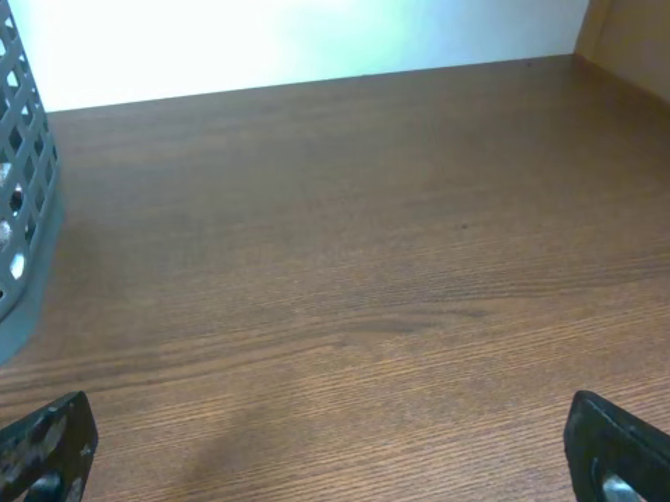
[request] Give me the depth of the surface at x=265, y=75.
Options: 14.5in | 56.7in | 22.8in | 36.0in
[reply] 22.8in
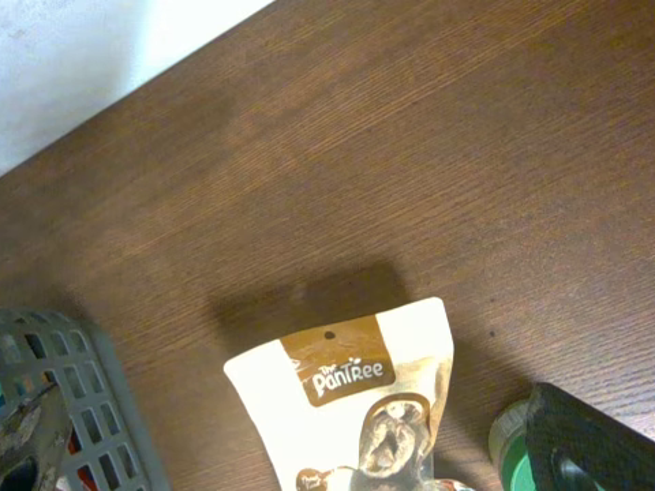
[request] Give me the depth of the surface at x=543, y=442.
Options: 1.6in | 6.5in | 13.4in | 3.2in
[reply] 3.2in
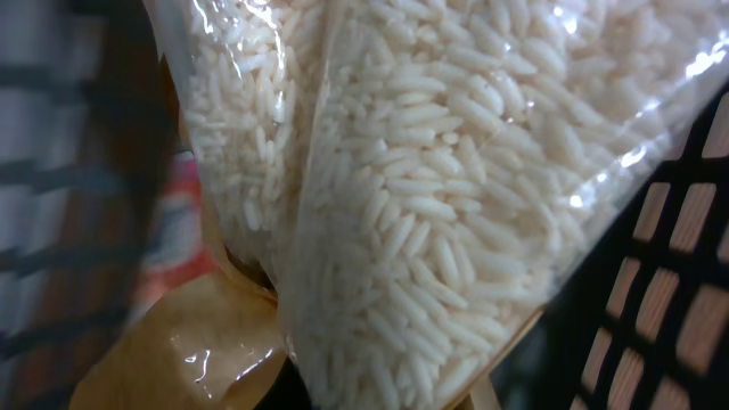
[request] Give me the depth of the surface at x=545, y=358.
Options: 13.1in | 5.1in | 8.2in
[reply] 8.2in
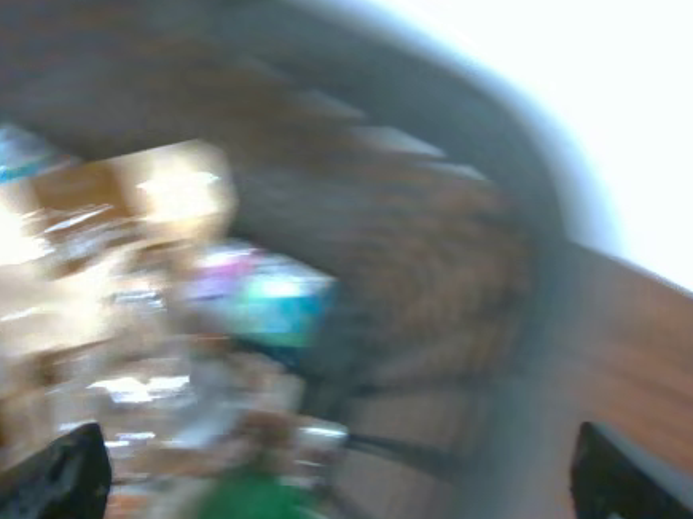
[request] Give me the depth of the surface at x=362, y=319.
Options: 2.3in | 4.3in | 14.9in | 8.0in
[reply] 14.9in
